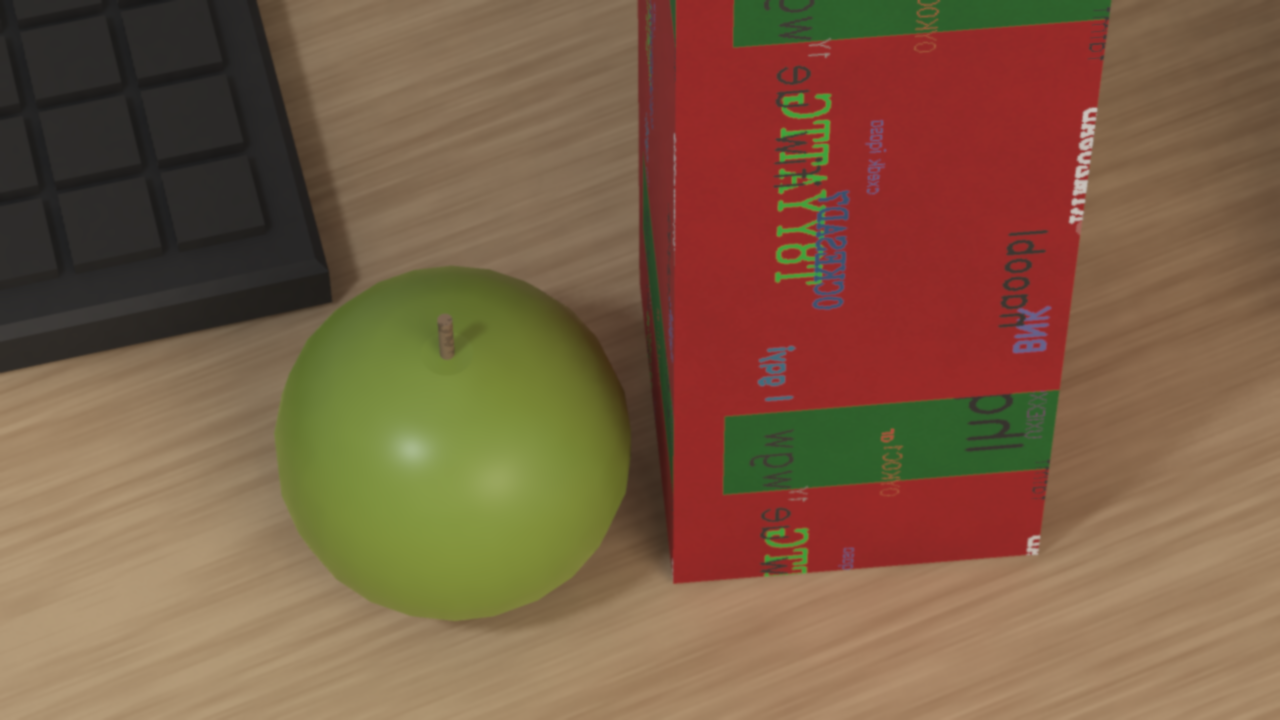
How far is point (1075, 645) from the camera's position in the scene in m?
0.813

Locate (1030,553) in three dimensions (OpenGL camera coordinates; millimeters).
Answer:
(69, -34, -822)

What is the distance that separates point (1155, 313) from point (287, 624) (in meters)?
0.169

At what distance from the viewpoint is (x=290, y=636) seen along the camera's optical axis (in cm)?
81.5

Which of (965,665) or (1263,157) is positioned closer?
(965,665)

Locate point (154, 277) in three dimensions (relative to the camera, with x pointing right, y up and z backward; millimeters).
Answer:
(-87, 15, -839)

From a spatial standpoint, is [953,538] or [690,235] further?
[953,538]

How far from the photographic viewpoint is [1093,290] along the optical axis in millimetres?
854

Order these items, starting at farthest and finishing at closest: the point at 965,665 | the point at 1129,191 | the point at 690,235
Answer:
1. the point at 1129,191
2. the point at 965,665
3. the point at 690,235

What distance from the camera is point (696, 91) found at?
0.698m

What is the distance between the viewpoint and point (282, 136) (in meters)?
0.856

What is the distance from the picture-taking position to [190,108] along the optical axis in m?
0.856

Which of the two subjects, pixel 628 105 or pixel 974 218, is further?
pixel 628 105

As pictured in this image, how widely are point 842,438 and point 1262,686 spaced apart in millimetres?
89

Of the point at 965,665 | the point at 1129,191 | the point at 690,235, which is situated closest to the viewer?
the point at 690,235

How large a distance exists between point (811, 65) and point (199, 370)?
7.43 inches

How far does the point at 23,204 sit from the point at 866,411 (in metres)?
0.168

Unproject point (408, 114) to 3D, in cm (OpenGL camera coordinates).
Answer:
(-4.3, 4.6, -87.6)

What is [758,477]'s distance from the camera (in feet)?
2.598

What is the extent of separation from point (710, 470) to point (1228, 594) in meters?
0.099

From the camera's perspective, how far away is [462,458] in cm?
77.3

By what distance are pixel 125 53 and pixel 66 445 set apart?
7.9 centimetres

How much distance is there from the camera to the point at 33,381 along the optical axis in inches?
33.22
